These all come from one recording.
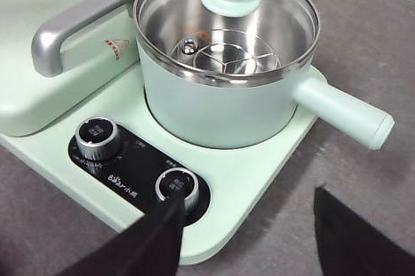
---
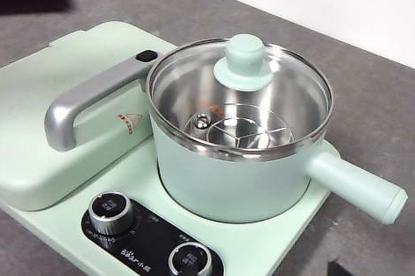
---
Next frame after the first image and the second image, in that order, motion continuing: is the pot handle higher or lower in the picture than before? Lower
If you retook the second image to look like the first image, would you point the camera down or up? Down
